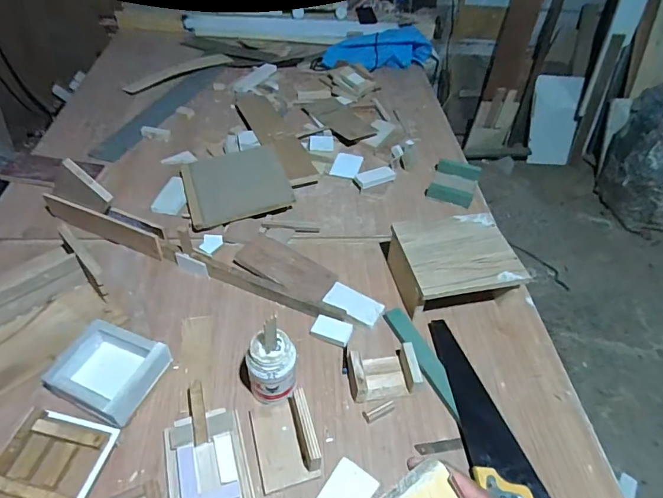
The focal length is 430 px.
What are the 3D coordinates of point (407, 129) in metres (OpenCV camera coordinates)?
(0.233, -0.365, 1.321)

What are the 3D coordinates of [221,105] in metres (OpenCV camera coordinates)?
(-0.344, -0.450, 1.353)

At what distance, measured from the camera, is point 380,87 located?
1.511m

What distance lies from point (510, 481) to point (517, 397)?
0.150 meters

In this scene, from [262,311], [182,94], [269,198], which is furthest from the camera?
[182,94]

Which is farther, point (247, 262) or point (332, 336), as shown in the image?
point (247, 262)

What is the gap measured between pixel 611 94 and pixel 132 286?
2470 millimetres

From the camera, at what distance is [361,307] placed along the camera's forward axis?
85.9cm

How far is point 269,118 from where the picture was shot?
1305mm

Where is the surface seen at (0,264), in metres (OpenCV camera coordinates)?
(-0.688, 0.033, 0.895)

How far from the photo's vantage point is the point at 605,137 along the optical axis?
2.314 meters

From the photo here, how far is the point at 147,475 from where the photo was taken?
2.121 feet

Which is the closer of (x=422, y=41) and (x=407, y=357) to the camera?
(x=407, y=357)

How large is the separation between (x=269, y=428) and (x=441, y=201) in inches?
27.48

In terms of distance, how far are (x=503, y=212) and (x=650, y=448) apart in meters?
1.153

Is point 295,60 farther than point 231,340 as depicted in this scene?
Yes

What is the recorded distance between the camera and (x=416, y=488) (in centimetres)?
25.4

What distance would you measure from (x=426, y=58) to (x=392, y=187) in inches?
31.43

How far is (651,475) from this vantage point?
137.7 cm

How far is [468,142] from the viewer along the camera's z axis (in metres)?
2.415

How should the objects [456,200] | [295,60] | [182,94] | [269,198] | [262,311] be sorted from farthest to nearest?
[295,60] > [182,94] > [456,200] > [269,198] > [262,311]

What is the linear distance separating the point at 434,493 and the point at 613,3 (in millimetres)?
2660

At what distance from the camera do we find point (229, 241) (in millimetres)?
975
